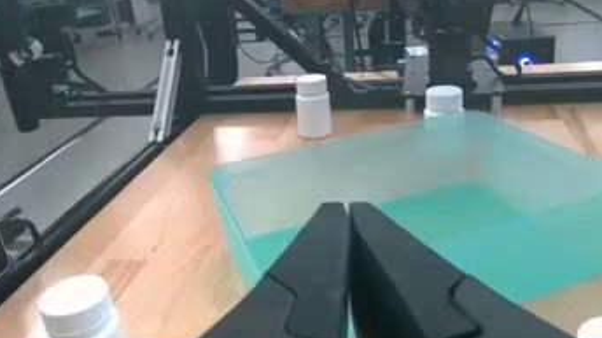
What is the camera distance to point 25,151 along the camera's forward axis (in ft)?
10.252

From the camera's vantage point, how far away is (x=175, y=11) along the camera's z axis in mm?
758

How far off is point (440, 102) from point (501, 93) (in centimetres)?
18.7

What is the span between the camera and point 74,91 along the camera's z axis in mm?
886

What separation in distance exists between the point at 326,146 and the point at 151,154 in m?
0.284

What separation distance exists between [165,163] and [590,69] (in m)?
0.601

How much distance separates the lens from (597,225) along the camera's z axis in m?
0.369

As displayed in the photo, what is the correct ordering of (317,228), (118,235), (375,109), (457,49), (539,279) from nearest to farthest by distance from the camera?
(317,228), (539,279), (118,235), (457,49), (375,109)

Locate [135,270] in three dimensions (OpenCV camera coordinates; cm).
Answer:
(-13.1, 8.0, 45.4)

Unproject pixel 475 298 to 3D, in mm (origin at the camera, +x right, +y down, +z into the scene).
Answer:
(21, 16, 70)

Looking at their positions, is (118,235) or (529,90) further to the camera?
(529,90)

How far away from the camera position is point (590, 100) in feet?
2.332

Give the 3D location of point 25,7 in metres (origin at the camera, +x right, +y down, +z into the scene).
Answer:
(-0.390, -0.228, 0.791)

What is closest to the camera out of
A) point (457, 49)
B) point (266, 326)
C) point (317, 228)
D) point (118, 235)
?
point (266, 326)

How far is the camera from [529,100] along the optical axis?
724mm

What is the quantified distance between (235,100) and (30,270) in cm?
40.5

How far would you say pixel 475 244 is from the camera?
335 mm

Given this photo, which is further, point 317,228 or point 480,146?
point 480,146

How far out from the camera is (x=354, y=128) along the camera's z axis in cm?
70.8

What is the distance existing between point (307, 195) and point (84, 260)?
193 mm

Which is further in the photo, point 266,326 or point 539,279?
point 539,279

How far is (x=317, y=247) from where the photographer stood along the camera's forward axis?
8.5 cm

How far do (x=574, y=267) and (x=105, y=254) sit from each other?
0.359m
